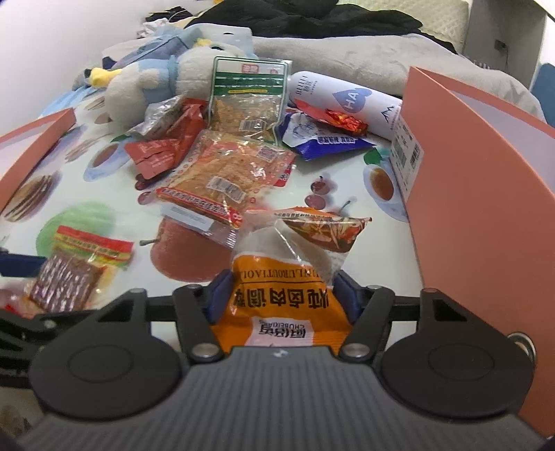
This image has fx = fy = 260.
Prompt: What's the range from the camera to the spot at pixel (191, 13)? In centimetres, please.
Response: Roughly 144.3 centimeters from the viewpoint.

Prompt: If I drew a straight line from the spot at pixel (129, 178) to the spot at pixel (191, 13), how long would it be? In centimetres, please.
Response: About 201.1 centimeters, straight-line.

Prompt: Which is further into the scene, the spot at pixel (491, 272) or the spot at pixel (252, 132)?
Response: The spot at pixel (252, 132), I'd say.

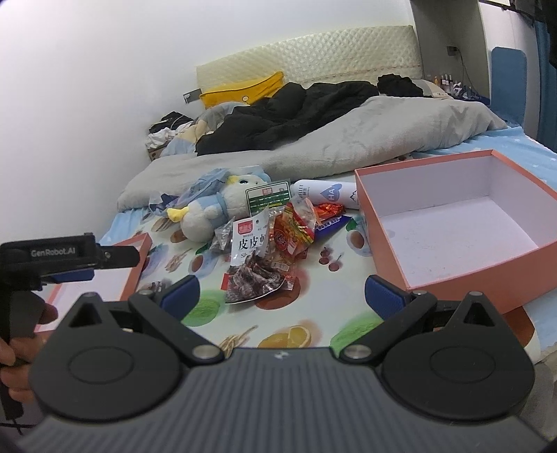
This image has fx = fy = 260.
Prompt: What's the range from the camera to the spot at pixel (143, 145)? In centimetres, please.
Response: Roughly 175.8 centimeters from the viewpoint.

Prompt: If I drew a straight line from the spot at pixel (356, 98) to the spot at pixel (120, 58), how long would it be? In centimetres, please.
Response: About 179.9 centimeters, straight-line.

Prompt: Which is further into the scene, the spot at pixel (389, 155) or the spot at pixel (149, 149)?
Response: The spot at pixel (149, 149), I'd say.

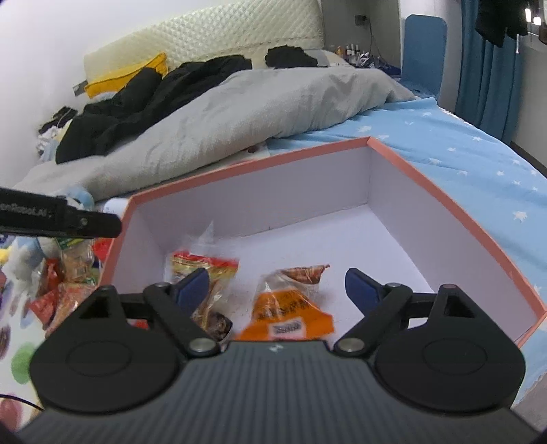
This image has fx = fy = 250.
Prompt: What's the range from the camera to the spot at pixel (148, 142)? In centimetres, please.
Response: Roughly 53.8 centimeters from the viewpoint.

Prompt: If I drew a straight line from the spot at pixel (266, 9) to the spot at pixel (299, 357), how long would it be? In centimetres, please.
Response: About 196.6 centimeters, straight-line.

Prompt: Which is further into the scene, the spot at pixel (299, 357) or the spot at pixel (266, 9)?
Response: The spot at pixel (266, 9), I'd say.

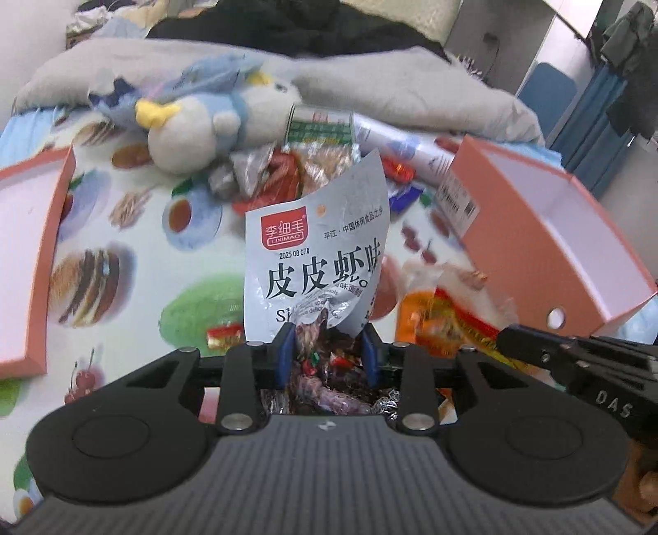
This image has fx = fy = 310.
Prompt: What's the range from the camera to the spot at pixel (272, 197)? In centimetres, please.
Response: Roughly 34.3 centimeters from the viewpoint.

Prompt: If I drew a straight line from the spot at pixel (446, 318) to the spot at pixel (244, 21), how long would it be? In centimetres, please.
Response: About 71.2 centimeters, straight-line.

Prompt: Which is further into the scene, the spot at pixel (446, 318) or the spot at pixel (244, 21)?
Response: The spot at pixel (244, 21), I'd say.

